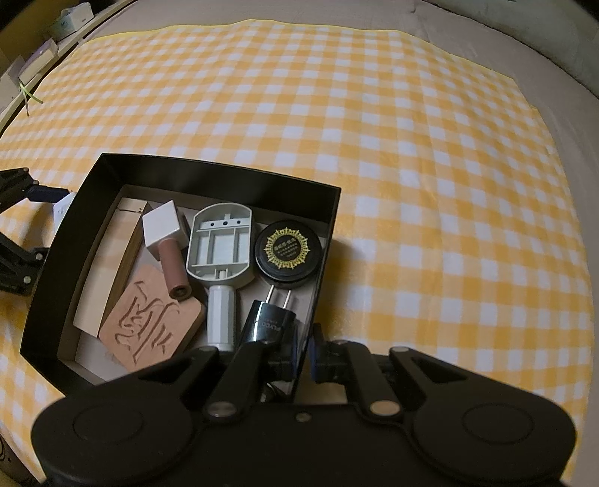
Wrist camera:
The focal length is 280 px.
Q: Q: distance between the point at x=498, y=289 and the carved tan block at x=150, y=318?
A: 28.4 cm
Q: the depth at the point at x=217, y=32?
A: 34.4 cm
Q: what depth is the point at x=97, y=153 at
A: 25.6 cm
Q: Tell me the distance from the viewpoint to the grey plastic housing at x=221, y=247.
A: 20.1 cm
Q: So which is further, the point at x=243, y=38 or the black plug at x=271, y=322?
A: The point at x=243, y=38
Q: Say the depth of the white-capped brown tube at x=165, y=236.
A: 18.8 cm
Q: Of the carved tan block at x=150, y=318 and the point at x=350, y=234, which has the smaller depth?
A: The carved tan block at x=150, y=318
